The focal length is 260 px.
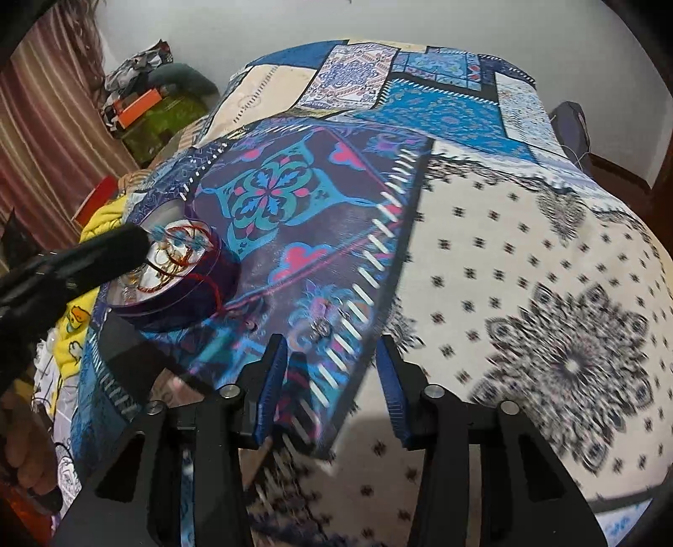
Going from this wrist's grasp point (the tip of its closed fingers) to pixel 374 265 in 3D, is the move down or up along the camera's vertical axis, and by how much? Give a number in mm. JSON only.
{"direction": "up", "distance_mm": 44}

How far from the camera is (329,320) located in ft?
0.47

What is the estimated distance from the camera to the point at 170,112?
1.11 meters

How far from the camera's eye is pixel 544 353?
90mm

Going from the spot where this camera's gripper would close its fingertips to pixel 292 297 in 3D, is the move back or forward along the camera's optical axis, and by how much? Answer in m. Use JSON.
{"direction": "forward", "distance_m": 0.022}

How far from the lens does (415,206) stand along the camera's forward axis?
5.82 inches

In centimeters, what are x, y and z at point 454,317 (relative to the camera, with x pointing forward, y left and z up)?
(12.7, -6.8, -2.1)

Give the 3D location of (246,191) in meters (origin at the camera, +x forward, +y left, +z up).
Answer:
(0.193, 0.065, 0.070)

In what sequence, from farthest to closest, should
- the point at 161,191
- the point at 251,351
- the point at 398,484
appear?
the point at 161,191 > the point at 251,351 > the point at 398,484

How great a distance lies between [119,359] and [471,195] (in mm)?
271

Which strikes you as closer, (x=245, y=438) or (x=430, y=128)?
(x=245, y=438)

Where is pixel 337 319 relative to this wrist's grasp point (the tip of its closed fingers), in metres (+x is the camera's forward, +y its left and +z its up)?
(0.012, -0.004, 0.014)

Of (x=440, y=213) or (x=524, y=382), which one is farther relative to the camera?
(x=440, y=213)

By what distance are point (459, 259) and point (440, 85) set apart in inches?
18.29

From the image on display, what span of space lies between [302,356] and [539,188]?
0.654 feet

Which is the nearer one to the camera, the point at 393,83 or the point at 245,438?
the point at 245,438

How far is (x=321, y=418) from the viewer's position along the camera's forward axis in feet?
0.37

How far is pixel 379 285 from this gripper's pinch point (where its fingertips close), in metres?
0.04

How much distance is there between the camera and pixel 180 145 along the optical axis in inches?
33.36

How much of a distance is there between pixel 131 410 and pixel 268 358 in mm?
119

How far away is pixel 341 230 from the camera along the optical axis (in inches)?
6.09

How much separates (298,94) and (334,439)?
1.914 feet

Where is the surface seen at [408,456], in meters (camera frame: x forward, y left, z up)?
(0.096, -0.037, -0.083)

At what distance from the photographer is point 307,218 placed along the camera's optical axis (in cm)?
16.3

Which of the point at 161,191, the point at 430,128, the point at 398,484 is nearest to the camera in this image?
the point at 398,484

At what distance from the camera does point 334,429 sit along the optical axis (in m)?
0.11
